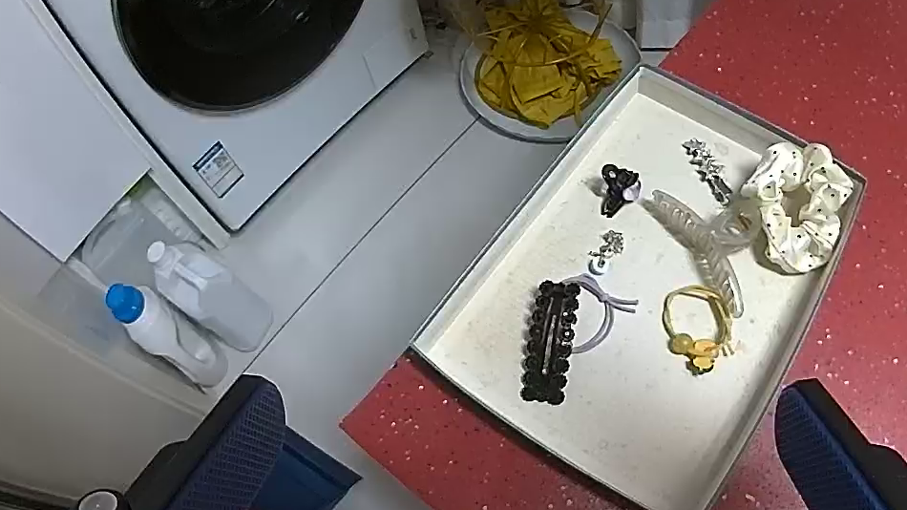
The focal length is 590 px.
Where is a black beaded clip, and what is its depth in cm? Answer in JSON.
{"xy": [549, 341], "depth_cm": 37.7}
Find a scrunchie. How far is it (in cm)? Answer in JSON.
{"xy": [804, 181], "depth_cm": 39.8}
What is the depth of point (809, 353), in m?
0.376
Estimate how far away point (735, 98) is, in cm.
49.8
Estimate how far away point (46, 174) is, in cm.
67.6
